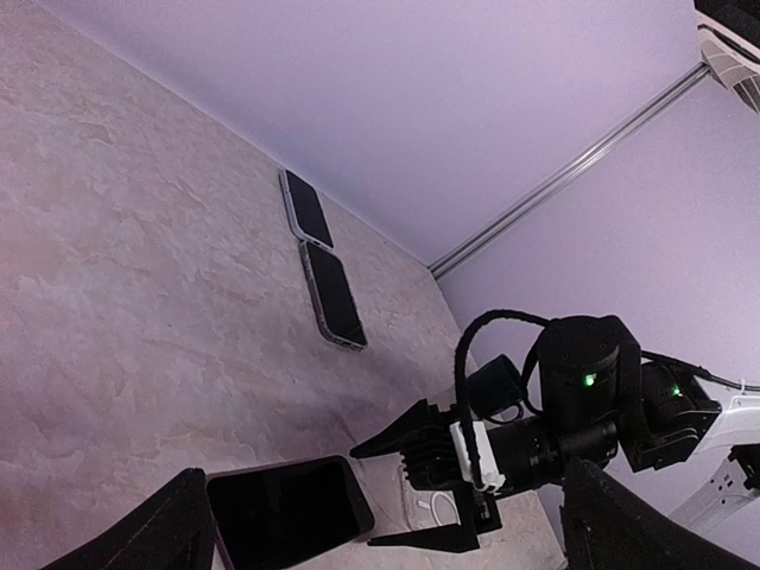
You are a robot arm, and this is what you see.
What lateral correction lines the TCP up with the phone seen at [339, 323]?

Left by 4.8cm.

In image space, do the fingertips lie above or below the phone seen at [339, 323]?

Below.

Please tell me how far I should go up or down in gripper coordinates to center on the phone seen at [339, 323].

Down by 16.1cm.

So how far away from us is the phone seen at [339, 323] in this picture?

47.7cm.

